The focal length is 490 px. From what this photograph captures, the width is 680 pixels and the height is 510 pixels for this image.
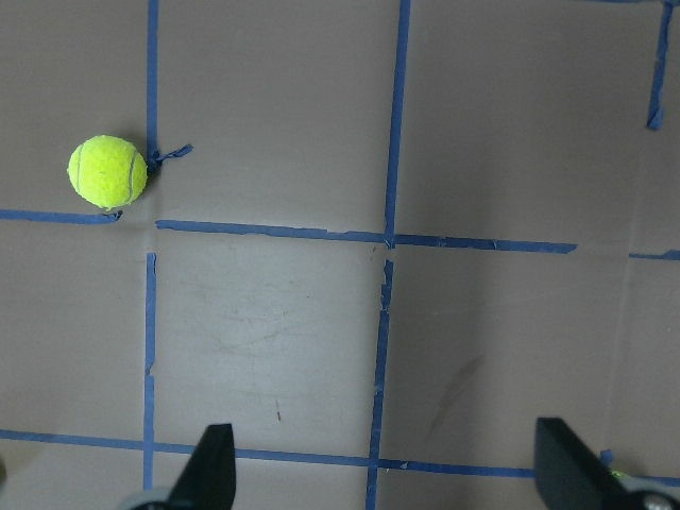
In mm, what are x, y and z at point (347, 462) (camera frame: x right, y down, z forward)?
(3, 222, 523)

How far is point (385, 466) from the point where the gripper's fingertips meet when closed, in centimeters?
40.0

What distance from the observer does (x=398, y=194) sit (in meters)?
0.485

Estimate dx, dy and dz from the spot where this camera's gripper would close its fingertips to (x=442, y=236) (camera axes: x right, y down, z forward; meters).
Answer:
(0.086, -0.076, 0.329)

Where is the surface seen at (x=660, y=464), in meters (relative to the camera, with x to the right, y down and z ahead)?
(0.332, 0.222, 0.513)

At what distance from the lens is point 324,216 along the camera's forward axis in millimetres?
490

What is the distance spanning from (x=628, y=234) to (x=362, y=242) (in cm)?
26.2

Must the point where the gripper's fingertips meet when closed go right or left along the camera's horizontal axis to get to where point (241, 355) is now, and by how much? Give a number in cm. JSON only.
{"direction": "left", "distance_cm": 11.9}

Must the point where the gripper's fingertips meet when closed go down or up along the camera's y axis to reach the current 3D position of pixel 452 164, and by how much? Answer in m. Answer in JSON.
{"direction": "up", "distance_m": 0.146}

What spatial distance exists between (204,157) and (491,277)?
1.015 ft

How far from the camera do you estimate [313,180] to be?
1.593 feet

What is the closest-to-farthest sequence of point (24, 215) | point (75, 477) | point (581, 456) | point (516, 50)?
point (581, 456) < point (516, 50) < point (24, 215) < point (75, 477)

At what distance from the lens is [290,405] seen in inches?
20.33

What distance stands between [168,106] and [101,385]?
29.8 cm

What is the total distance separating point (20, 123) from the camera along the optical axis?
19.14 inches

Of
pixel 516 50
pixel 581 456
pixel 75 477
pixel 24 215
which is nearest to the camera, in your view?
pixel 581 456

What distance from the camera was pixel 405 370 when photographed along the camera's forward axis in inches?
20.00

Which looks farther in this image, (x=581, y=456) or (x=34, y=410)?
(x=34, y=410)

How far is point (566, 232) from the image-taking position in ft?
1.591

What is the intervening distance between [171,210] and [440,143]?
275mm

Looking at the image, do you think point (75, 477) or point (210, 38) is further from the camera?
point (75, 477)

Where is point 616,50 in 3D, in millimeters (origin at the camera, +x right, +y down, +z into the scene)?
(257, -192, 462)

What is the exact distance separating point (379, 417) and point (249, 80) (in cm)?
36.5

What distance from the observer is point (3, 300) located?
511 millimetres

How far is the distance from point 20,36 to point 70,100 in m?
0.076

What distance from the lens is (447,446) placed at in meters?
0.517

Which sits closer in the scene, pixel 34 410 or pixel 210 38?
pixel 210 38
